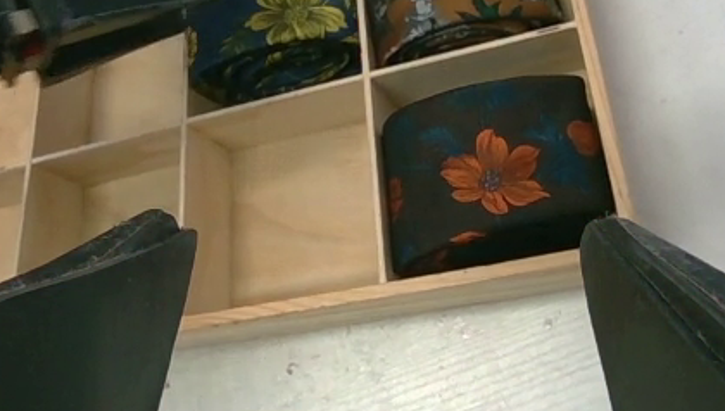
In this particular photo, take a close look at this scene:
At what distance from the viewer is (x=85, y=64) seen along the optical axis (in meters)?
0.370

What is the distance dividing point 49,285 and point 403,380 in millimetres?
294

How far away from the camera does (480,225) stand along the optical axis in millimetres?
323

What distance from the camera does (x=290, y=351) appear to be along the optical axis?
0.408m

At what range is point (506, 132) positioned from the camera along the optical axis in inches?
12.91

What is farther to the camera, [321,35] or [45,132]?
[45,132]

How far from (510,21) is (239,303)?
0.211 meters

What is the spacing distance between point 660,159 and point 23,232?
1.160 ft

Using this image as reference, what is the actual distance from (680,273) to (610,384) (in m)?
0.035

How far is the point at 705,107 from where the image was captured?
1.172ft

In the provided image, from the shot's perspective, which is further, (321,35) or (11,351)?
(321,35)

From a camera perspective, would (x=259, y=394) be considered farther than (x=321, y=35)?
Yes

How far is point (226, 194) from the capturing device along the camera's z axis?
0.441 m

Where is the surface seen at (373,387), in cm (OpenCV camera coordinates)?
(0.6, 9.0, 38.5)

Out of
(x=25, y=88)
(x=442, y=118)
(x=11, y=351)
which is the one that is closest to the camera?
(x=11, y=351)

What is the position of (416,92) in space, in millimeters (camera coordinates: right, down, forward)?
(28, -58, 383)

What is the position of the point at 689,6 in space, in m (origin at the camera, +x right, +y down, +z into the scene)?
(0.170, -0.103, 0.373)

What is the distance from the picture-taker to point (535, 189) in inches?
12.60

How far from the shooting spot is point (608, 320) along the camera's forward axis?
0.439 feet

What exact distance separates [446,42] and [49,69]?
19.3 cm

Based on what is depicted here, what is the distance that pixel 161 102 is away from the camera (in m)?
0.488

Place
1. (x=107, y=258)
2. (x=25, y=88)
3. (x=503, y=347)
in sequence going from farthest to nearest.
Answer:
1. (x=25, y=88)
2. (x=503, y=347)
3. (x=107, y=258)

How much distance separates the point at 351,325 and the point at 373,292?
2.25 inches
